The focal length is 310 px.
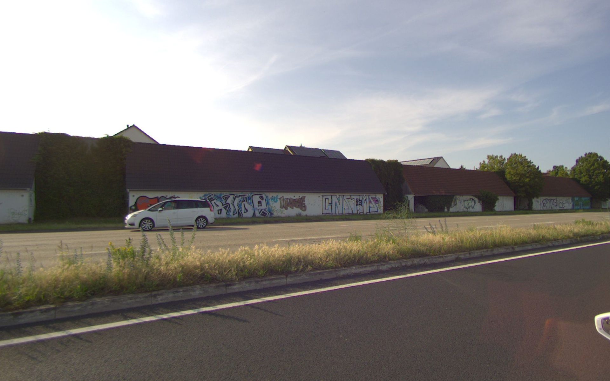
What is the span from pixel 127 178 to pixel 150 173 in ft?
6.08

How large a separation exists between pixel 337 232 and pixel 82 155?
77.3 ft

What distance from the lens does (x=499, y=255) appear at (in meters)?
7.64

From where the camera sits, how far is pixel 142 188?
25045 mm

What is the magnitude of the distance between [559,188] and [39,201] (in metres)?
80.8

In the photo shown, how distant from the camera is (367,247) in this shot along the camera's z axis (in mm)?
6795

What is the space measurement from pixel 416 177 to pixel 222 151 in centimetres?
2629

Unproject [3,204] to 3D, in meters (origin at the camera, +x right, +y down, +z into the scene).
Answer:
(-20.28, 0.79, 20.89)

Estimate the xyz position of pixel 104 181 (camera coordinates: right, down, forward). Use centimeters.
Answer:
(-1657, -86, 2557)

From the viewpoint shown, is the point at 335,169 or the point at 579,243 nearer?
the point at 579,243

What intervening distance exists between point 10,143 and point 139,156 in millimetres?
8210

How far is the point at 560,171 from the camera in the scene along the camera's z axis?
243 feet

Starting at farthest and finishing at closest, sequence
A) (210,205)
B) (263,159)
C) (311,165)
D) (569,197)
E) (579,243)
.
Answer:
1. (569,197)
2. (311,165)
3. (263,159)
4. (210,205)
5. (579,243)

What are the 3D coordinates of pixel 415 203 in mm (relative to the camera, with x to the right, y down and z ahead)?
(15127, 1466, 43834)

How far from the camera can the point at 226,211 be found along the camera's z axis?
28.5 meters

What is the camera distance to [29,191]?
2213 cm

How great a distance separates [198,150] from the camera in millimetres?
29663

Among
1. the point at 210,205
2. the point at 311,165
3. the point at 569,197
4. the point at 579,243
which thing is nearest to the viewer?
the point at 579,243

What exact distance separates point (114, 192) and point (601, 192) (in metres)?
88.4

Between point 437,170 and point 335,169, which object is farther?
point 437,170

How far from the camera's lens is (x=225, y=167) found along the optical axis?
29706mm

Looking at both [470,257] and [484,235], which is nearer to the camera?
[470,257]

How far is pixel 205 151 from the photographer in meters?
29.9
